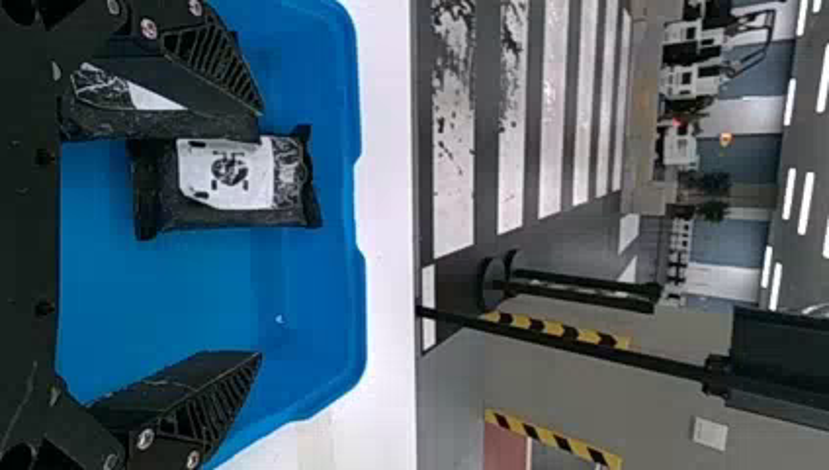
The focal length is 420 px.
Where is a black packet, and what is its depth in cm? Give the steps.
Position in the image: (231, 177)
Edge pixels: (134, 192), (311, 176)
Apparent size = sqrt((311 - 134)**2 + (192 - 176)**2) = 178 px
Actual size ~ 12.6 cm
Depth = focal length * actual size / apparent size = 420 * 12.6 / 178 = 29.7 cm
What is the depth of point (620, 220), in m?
6.149
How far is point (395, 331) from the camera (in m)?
0.544
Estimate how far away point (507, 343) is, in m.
2.519
